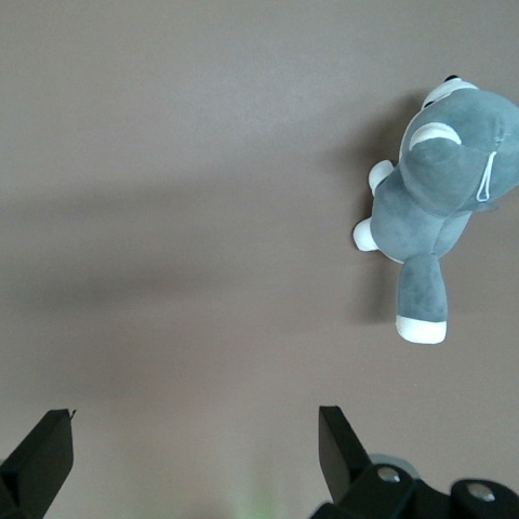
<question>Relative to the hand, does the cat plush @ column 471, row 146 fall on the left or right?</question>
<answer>right</answer>
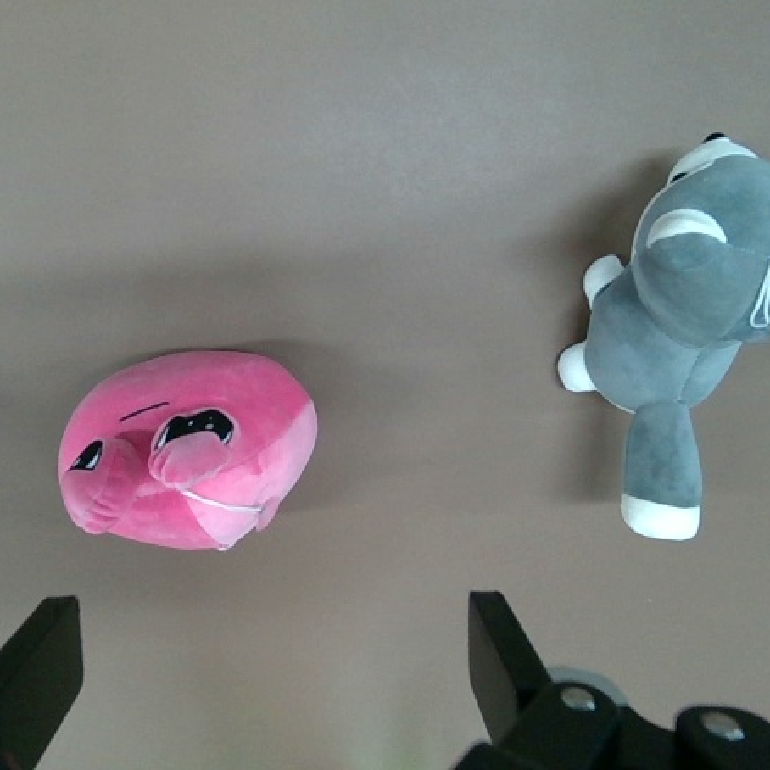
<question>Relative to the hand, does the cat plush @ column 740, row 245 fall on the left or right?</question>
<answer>right</answer>
